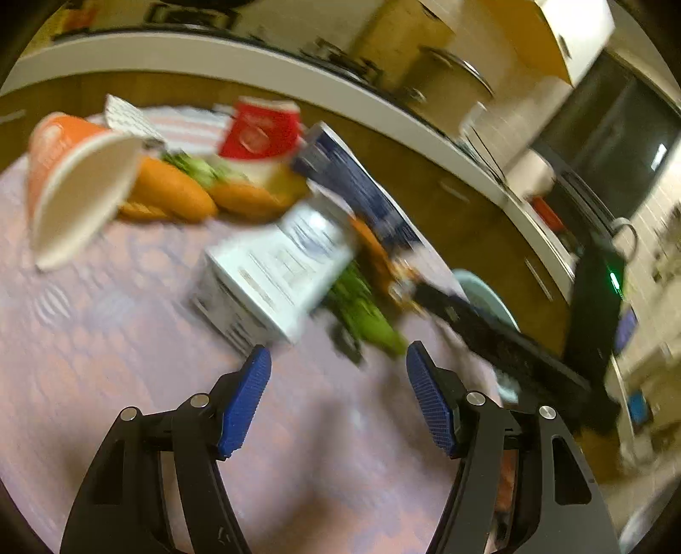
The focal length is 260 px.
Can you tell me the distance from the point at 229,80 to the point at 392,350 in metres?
0.36

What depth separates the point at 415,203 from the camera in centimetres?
59.7

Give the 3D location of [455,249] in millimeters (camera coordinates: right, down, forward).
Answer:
(402, -120, 850)

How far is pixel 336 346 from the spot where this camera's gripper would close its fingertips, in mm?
39

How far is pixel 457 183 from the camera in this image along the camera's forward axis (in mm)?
572

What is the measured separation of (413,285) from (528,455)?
15.4 centimetres

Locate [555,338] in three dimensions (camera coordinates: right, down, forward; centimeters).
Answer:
(62.4, 16.1, 55.6)

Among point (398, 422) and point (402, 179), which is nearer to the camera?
point (398, 422)

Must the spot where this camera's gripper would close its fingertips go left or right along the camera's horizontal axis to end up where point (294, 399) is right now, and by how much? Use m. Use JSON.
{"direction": "left", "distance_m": 0.025}

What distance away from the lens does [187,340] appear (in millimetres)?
119

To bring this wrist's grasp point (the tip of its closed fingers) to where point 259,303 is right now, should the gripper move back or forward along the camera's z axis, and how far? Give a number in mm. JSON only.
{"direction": "back", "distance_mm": 18}

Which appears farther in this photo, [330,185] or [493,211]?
[493,211]

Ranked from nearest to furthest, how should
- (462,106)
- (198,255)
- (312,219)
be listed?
(198,255) < (312,219) < (462,106)

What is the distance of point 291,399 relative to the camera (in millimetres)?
132

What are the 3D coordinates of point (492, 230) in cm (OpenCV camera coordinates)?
(49.5, -17.2, 73.7)

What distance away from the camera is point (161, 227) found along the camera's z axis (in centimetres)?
14.4

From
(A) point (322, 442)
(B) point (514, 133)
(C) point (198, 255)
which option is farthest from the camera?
(B) point (514, 133)

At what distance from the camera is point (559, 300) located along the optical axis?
552mm

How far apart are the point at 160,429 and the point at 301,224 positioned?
143 mm

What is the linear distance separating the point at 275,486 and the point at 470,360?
8.64 inches

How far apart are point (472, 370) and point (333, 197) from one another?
0.21 metres

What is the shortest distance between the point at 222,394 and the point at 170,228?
12.7cm

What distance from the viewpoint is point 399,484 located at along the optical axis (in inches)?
4.96

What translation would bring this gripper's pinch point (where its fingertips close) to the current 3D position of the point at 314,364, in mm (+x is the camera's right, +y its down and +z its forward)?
(-16, 14, 23)

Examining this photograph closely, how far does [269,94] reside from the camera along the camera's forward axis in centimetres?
28.0

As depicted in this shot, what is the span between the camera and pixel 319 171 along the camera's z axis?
169 millimetres

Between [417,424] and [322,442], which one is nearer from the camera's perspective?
[322,442]
